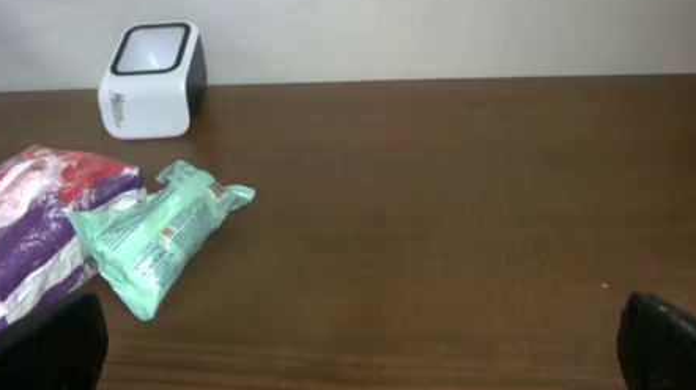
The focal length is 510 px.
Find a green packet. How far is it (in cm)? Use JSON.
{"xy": [142, 241], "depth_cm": 32.1}
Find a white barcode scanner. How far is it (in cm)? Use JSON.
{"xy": [151, 88], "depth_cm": 50.7}
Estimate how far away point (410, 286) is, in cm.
33.6
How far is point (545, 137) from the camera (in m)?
0.49
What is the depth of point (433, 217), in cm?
39.8
